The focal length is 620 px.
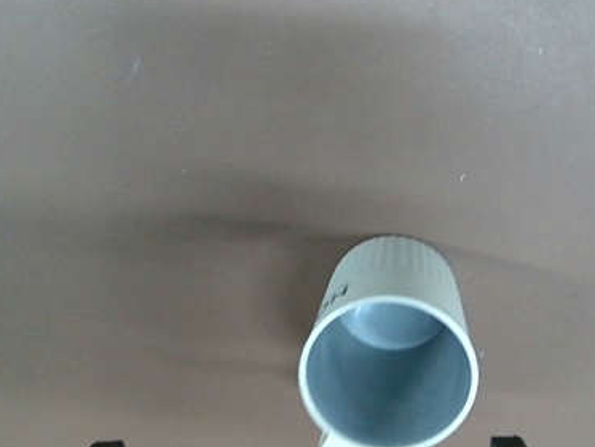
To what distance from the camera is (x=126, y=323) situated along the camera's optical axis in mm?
411

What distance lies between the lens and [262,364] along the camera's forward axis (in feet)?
1.319

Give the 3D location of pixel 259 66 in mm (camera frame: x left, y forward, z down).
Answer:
(21, 344, -87)

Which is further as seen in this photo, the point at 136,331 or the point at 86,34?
the point at 136,331

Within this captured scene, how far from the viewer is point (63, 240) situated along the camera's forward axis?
400mm

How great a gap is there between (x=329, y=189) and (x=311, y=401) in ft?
0.400

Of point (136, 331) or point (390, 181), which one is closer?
point (390, 181)

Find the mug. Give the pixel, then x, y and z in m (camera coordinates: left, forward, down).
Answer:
[388,366], at (-0.054, 0.364, 0.085)

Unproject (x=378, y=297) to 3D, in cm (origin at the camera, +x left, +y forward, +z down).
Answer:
(-3.8, 28.2, 3.4)

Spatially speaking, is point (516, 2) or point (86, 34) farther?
point (86, 34)

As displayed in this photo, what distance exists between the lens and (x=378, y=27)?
1.068ft

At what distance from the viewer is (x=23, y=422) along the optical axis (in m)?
0.451

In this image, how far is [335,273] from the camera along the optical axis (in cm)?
35.6

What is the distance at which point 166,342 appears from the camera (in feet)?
1.344

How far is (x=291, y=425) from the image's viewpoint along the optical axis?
0.412 meters

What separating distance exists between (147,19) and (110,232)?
13.0 centimetres

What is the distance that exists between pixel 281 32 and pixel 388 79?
63 mm

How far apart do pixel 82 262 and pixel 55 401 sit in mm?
110
